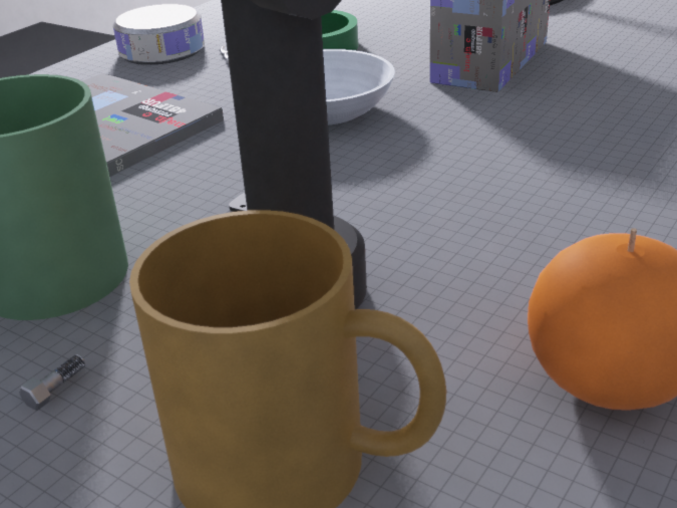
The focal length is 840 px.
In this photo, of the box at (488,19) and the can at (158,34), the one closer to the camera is the box.
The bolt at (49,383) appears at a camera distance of 40.2 cm.
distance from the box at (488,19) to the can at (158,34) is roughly 30.8 cm
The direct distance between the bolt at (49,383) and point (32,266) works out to 7.3 cm.
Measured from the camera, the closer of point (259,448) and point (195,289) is point (259,448).
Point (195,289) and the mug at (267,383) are 7.7 cm apart.
